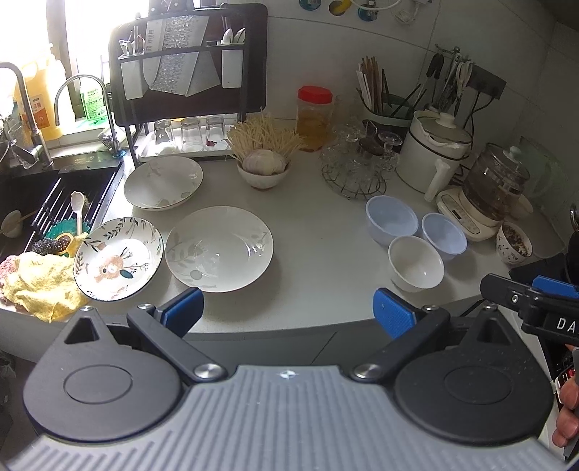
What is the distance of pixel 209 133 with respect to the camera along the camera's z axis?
2.132 ft

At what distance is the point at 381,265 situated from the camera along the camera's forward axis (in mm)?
491

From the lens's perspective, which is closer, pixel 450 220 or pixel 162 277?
pixel 162 277

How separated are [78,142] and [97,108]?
0.467 feet

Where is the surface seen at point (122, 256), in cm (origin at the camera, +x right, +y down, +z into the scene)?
(-29.9, 5.1, 41.9)

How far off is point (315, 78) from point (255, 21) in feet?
0.766

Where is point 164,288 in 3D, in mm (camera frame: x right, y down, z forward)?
(-204, 99, 402)

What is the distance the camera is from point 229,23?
44.3 centimetres

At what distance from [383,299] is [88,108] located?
92.4 cm

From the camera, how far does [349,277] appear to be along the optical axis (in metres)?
0.464

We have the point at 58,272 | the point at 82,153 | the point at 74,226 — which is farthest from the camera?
the point at 82,153

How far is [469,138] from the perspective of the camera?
0.552m

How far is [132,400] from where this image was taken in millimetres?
43

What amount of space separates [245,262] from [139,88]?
1.435 feet

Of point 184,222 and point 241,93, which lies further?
point 241,93

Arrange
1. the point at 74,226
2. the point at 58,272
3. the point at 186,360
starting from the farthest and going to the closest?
the point at 74,226 > the point at 58,272 > the point at 186,360

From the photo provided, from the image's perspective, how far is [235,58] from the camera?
47.3cm

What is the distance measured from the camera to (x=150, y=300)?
0.383 metres

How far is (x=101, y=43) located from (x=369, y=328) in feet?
3.443

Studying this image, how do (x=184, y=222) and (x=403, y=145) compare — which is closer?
(x=184, y=222)

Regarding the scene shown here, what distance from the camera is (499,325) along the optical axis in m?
0.072

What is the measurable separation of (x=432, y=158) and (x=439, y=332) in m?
0.622

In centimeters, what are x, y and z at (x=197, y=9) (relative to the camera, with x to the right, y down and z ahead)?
(-18.2, -42.9, 38.1)
